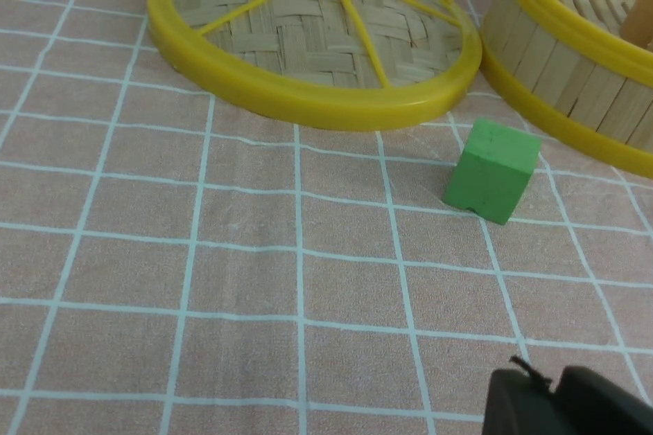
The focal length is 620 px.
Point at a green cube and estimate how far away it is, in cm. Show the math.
Position in the image: (493, 169)
Endpoints: (474, 212), (512, 128)
Span in the image = √((512 - 474)² + (212 - 128)²) = 92 px
Physical span ≈ 4.9 cm
Distance = focal length · physical span / span in the image = 620 · 4.9 / 92 = 33.0 cm
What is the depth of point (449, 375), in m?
0.269
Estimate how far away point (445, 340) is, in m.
0.282
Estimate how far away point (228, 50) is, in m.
0.412
